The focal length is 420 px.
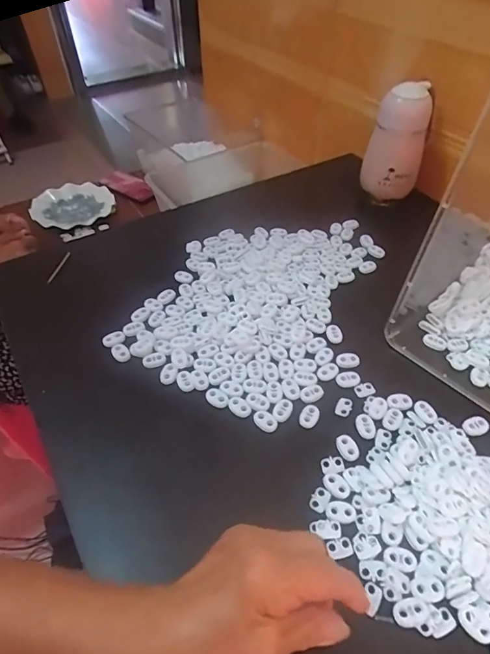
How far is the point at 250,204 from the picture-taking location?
699 mm

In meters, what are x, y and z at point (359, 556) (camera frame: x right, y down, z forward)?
(0.081, 0.163, 0.299)

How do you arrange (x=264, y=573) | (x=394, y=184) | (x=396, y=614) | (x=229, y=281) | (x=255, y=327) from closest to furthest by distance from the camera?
(x=264, y=573), (x=396, y=614), (x=255, y=327), (x=229, y=281), (x=394, y=184)

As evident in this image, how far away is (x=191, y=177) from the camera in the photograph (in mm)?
994

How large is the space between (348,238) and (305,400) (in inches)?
10.53

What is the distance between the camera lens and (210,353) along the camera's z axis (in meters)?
0.419

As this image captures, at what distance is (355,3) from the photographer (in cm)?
67.8

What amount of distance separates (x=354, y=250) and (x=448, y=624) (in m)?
0.394

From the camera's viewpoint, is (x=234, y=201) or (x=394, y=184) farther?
(x=234, y=201)

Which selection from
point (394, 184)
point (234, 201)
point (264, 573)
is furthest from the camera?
point (234, 201)

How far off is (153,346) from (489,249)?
1.224ft

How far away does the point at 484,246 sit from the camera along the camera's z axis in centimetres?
45.4

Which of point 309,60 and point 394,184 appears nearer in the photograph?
point 394,184

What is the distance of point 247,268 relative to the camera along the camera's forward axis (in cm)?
50.3

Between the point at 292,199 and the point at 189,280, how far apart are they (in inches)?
12.34

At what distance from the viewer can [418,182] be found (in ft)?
1.998

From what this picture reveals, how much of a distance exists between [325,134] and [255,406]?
68.4 centimetres

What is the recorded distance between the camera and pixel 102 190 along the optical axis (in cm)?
105.7

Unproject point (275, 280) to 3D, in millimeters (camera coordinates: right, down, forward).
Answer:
(35, -54, 486)

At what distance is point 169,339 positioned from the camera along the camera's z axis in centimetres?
42.8

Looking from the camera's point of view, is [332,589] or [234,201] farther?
[234,201]

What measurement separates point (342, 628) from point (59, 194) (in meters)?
1.135

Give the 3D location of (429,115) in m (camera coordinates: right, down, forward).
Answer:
(0.245, -0.281, 0.555)
